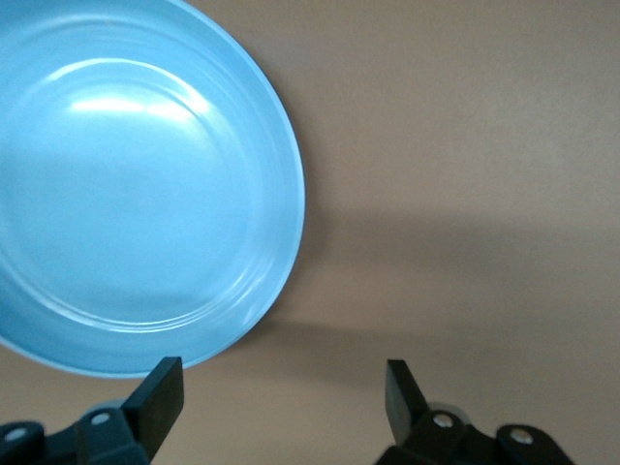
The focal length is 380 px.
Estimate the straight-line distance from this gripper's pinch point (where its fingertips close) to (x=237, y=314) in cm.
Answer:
5.8

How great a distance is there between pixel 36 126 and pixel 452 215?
22.9cm

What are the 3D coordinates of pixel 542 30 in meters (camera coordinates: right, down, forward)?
(0.122, -0.107, 0.196)

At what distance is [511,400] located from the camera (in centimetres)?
24.4

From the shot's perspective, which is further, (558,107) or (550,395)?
(550,395)

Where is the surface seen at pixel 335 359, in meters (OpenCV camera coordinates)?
(0.014, 0.078, 0.233)

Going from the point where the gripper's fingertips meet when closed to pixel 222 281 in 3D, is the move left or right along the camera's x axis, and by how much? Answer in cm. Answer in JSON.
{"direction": "left", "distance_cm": 4.0}

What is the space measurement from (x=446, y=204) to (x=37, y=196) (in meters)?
0.225

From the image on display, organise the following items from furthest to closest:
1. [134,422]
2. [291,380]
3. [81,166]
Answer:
[291,380] → [81,166] → [134,422]

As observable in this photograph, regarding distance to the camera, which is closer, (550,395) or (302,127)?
(302,127)

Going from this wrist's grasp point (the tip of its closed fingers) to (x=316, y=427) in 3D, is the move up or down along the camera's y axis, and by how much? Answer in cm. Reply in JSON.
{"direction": "down", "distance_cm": 6.7}

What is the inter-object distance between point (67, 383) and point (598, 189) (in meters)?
0.340

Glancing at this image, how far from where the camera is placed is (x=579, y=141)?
0.685 feet

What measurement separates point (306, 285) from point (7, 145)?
0.175 m

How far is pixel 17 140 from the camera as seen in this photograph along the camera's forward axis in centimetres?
19.2

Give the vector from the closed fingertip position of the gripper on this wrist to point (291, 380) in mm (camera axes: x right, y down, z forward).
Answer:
(-3, 32, 71)

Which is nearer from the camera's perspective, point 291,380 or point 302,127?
point 302,127

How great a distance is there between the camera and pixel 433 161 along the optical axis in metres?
0.209

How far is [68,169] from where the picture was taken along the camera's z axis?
19.7 centimetres

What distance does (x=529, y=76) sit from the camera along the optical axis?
0.200 m

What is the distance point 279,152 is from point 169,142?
5.9 cm

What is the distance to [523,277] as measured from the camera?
225 mm

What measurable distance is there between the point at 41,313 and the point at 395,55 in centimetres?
24.1

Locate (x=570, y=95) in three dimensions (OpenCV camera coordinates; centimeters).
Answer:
(14.1, -7.6, 20.3)

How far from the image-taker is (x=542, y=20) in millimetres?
195

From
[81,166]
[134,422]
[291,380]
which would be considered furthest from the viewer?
[291,380]

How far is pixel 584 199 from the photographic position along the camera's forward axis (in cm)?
21.6
